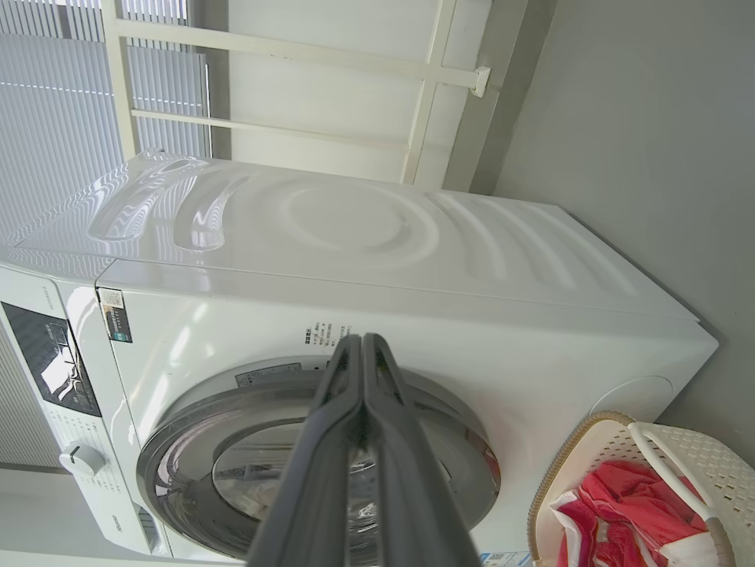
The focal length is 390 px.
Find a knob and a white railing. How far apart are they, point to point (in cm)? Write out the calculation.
Knob: at (83, 459), depth ≈ 54.0 cm
White railing: at (121, 28), depth ≈ 96.2 cm
Offset in the image plane ≈ 96.5 cm
Depth offset = 96.2 − 54.0 = 42.2 cm
Distance = √(offset in the image plane² + depth offset²) = √(96.5² + 42.2²) = 105.3 cm
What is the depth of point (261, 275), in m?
0.442
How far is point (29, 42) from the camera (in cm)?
117.5
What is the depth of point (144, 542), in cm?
68.4
